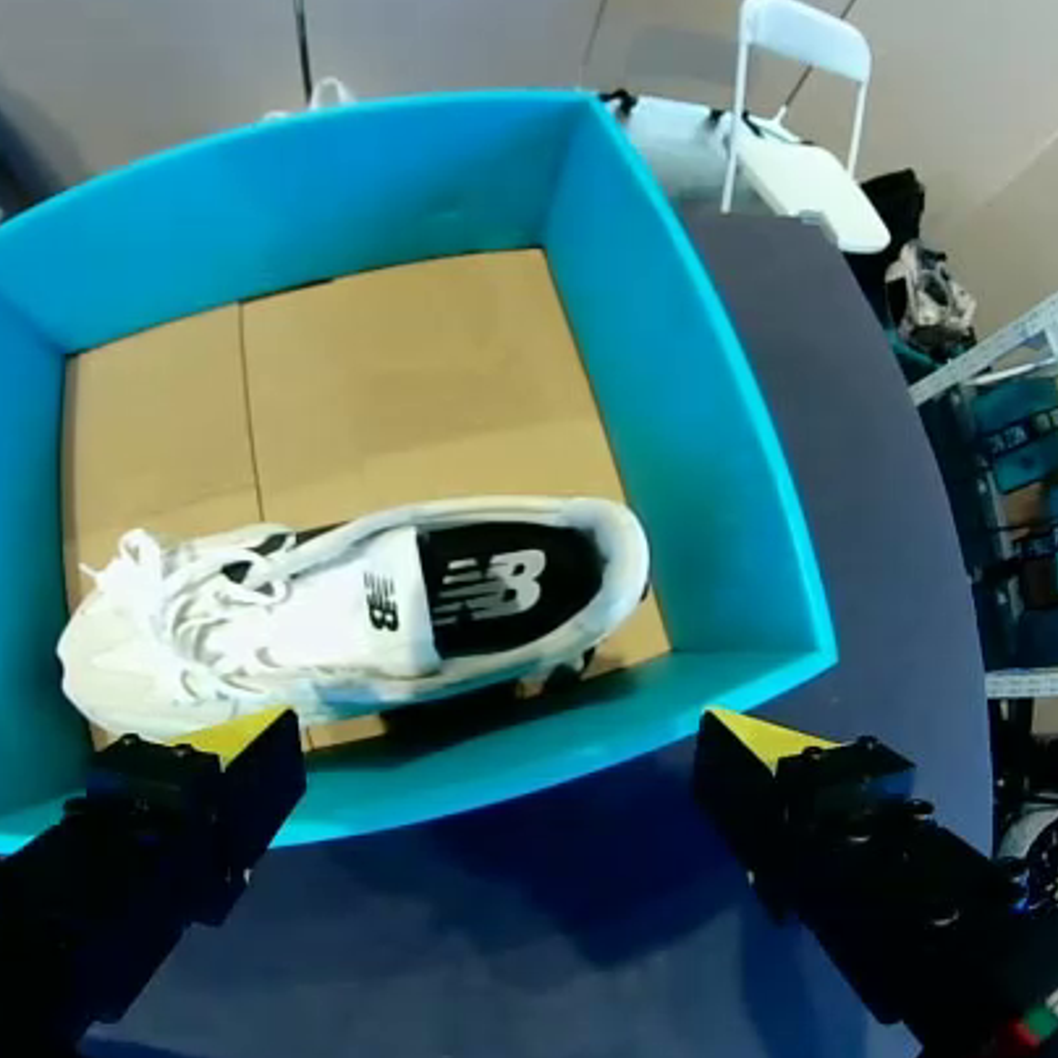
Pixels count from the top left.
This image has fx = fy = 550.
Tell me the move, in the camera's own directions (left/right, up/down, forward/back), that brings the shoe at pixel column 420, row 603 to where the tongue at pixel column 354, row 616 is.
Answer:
24 mm left; 6 mm down; 3 mm forward
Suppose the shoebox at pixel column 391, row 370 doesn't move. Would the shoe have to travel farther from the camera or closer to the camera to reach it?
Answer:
Farther
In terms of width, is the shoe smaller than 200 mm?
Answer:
Yes
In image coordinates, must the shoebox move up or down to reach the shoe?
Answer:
Down
